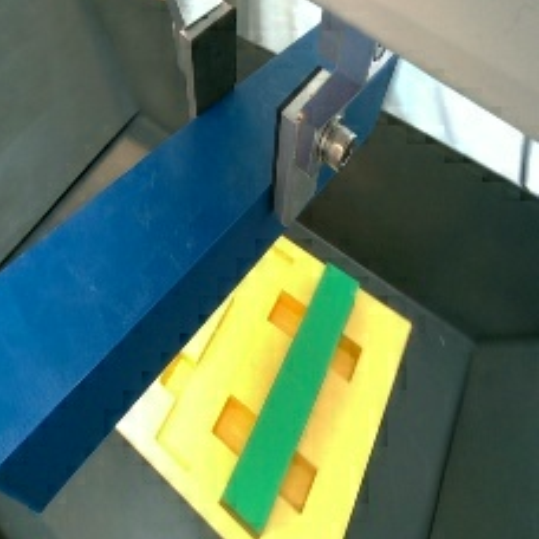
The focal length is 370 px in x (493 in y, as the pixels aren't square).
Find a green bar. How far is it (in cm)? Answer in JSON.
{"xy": [254, 485], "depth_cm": 29.7}
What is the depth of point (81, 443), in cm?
11.2
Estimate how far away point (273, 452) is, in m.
0.308
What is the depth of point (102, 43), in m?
0.561
